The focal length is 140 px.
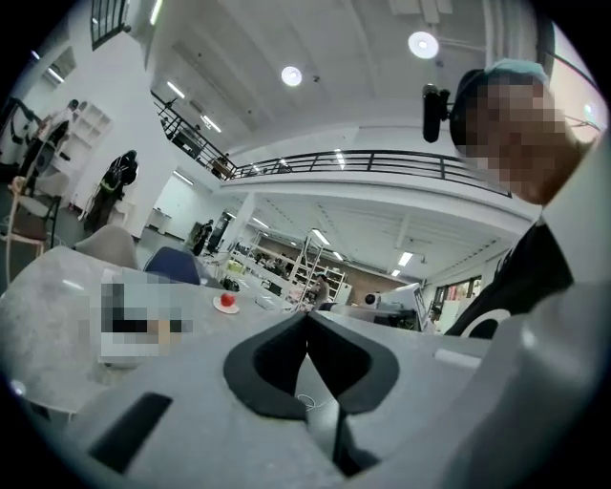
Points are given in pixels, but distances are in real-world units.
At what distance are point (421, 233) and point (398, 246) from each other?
0.70 m

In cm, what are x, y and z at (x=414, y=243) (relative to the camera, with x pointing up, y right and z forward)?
(-5.0, 252.3, 284.5)

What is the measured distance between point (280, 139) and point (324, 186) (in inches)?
172.56

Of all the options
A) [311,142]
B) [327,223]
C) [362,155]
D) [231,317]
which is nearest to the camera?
[231,317]

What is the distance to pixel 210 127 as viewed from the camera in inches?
216.98

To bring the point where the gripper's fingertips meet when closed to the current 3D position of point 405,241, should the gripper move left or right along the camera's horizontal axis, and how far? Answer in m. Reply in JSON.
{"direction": "right", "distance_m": 2.319}

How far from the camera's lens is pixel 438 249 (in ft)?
8.55

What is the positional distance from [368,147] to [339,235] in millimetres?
2527

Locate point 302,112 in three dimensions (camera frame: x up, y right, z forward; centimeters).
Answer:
(444.3, -10.0, 398.2)

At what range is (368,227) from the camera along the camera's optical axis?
10.333 ft

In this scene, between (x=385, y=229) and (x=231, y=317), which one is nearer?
(x=231, y=317)

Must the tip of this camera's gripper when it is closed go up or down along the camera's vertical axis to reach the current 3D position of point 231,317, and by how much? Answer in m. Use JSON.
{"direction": "down", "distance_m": 0.302}

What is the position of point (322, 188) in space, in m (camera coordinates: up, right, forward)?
(0.868, 0.283, 2.294)

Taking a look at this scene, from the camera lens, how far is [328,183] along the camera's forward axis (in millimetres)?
2270

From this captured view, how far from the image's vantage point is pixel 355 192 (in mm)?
1987

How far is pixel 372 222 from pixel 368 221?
10.2 centimetres

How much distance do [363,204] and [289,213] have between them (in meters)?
2.82

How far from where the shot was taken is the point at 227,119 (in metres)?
5.09

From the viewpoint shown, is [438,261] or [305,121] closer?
[438,261]

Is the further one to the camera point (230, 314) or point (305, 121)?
point (305, 121)

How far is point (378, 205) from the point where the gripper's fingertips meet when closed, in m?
2.13

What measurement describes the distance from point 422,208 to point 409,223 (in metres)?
0.83

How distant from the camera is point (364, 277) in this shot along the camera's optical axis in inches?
240.38

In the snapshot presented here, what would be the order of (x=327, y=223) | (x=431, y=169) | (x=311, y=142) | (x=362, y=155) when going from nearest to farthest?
(x=431, y=169)
(x=362, y=155)
(x=327, y=223)
(x=311, y=142)

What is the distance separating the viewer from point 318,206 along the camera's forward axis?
3.20 meters

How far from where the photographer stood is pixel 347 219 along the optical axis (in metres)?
3.21

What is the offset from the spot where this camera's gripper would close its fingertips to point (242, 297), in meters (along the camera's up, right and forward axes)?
(-0.322, -0.425, 0.763)
